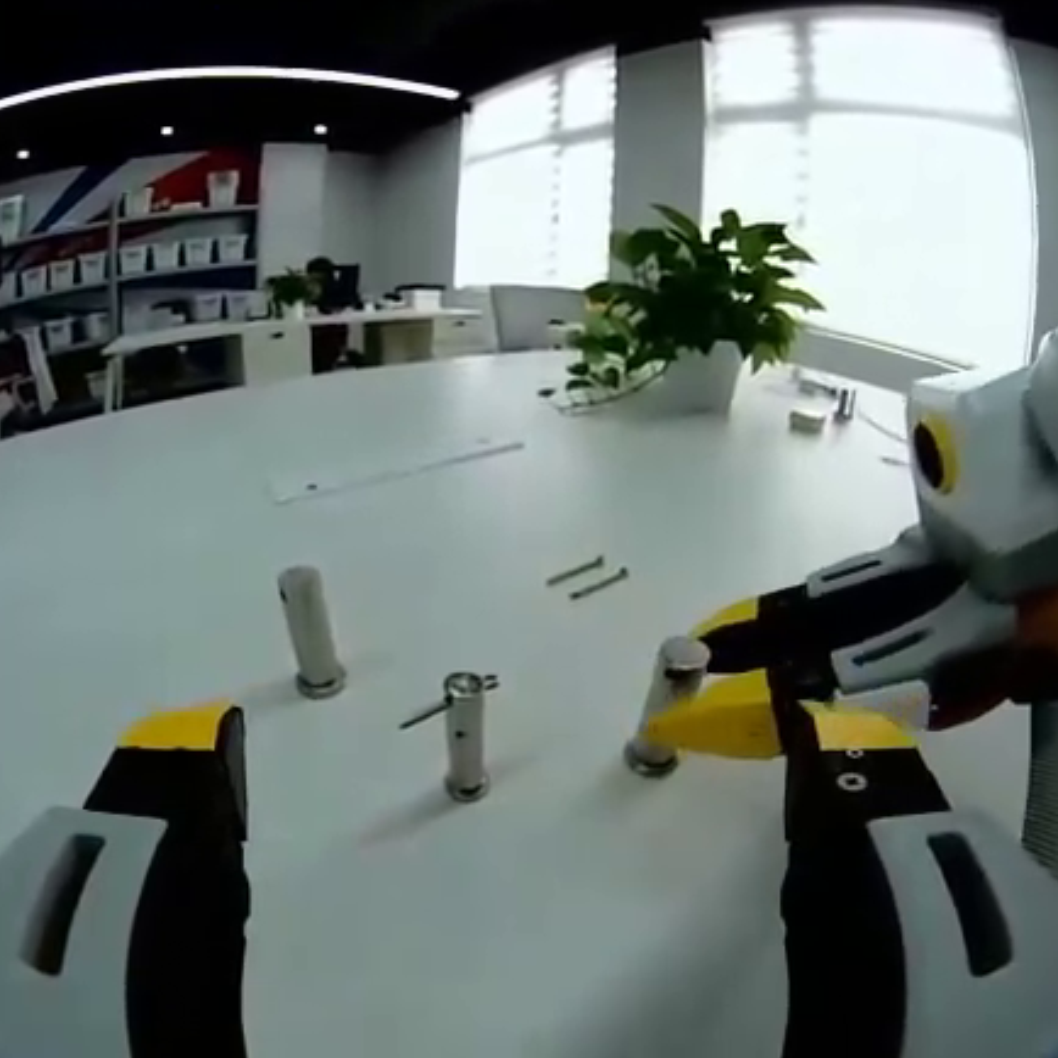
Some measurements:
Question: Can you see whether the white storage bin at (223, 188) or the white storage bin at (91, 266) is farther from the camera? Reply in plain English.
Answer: In terms of distance to the camera, between the white storage bin at (223, 188) and the white storage bin at (91, 266) the larger belongs to the white storage bin at (223, 188).

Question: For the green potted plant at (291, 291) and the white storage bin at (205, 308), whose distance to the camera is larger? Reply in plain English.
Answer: Of the green potted plant at (291, 291) and the white storage bin at (205, 308), the more remote from the camera is the white storage bin.

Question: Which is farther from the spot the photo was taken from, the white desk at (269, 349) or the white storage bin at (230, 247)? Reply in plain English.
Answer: Of the white desk at (269, 349) and the white storage bin at (230, 247), the one farther from the camera is the white storage bin.

